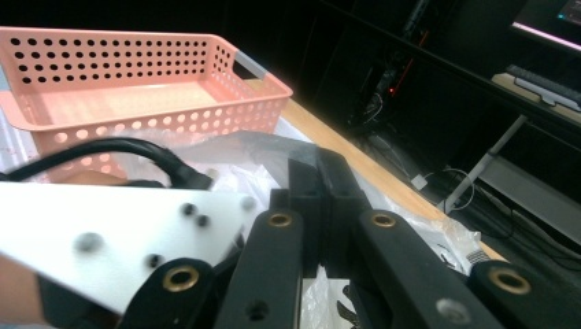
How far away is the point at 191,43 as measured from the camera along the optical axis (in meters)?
0.48

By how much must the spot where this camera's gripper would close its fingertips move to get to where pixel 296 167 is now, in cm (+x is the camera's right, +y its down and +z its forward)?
(-0.7, -0.5, -0.9)

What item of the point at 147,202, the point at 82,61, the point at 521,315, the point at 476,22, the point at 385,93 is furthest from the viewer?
the point at 385,93

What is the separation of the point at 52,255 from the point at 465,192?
173.7cm

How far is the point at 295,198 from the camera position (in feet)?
0.27

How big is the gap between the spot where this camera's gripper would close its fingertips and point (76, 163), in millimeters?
256

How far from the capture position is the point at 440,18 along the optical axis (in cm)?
169.5

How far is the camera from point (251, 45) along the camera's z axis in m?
1.34

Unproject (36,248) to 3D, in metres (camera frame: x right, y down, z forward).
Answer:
(-0.077, 0.026, 0.090)

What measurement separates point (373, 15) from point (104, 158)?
1.37m

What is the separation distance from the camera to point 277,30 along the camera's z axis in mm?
1366

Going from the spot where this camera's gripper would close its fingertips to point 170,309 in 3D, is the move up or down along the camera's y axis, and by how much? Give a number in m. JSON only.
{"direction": "down", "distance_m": 0.018}

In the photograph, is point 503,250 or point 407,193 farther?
point 503,250

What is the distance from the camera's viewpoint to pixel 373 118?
1.89 m

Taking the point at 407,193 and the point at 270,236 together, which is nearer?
the point at 270,236

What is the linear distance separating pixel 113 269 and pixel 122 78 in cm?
42.3

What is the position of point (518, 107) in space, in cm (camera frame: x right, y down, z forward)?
(66.4, -16.5, 85.9)

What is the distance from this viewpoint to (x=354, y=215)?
8.0cm

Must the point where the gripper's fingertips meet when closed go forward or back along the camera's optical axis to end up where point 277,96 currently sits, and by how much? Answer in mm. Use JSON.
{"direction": "forward", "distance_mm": 269}

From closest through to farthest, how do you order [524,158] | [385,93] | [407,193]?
[407,193]
[524,158]
[385,93]

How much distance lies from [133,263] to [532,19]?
1593mm

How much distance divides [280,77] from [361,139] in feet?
2.33

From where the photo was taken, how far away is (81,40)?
1.247 feet

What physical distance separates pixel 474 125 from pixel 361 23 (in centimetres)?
81.5

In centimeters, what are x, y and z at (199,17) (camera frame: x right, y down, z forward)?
(-34.3, -55.7, 112.1)

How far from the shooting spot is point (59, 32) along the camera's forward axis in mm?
361

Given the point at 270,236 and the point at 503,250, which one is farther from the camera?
the point at 503,250
